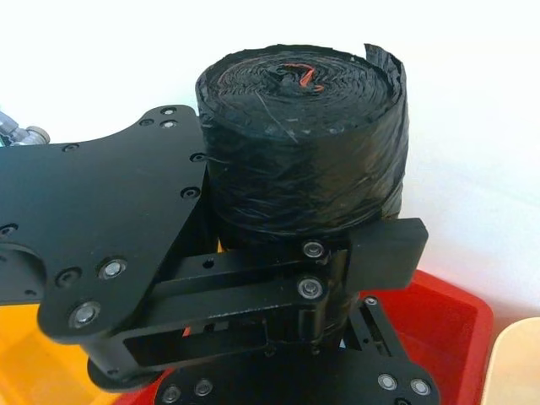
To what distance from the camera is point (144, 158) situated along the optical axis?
9.6 centimetres

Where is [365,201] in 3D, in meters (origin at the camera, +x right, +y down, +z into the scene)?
(0.023, 0.000, 0.082)

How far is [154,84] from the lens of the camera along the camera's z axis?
0.349m

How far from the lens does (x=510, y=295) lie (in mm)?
237

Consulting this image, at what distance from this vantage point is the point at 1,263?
77 millimetres

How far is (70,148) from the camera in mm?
103

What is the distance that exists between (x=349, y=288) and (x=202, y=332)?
0.138 feet

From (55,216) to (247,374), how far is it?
2.79 inches

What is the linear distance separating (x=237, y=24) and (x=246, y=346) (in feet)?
0.830

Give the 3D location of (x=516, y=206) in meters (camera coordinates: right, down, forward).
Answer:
(0.150, 0.002, 0.201)

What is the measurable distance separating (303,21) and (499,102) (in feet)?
0.437

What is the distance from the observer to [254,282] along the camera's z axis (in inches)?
3.13

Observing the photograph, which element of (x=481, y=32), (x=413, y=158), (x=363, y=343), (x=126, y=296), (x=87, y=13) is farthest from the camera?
(x=87, y=13)

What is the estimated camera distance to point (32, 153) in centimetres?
10.0

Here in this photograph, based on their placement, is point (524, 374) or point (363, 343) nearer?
point (363, 343)

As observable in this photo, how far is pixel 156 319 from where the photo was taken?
60 millimetres

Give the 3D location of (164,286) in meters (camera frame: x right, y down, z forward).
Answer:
(-0.021, 0.016, 0.064)

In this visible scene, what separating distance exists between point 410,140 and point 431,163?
21 millimetres

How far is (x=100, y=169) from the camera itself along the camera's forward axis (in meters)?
0.092

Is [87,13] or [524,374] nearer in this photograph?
[524,374]

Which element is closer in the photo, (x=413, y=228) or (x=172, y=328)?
(x=172, y=328)

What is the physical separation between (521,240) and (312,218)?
0.657 feet

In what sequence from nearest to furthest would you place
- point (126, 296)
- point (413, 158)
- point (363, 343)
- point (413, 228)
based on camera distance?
point (126, 296) → point (413, 228) → point (363, 343) → point (413, 158)
